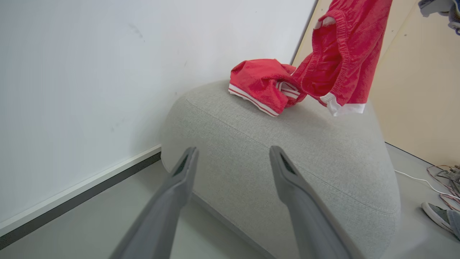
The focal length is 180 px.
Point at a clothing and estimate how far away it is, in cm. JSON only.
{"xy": [334, 72], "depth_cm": 32.9}
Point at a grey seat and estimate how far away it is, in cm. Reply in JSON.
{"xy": [332, 146], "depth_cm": 35.4}
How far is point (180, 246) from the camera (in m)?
0.443
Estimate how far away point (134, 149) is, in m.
0.547
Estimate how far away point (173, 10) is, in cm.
42.6
